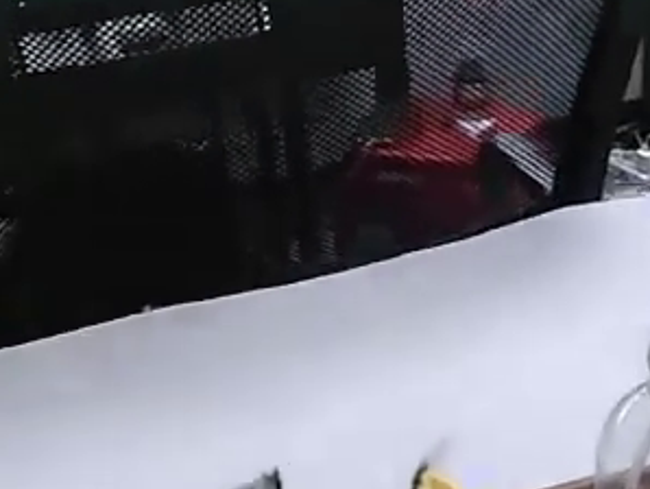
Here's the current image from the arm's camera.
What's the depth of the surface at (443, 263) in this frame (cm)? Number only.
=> 48.1
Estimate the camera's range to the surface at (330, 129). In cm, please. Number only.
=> 65.0
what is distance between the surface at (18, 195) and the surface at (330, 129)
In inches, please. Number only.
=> 8.1
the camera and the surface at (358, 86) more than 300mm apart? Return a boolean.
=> true
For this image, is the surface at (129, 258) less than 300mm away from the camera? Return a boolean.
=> false
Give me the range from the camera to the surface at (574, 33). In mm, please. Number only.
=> 647
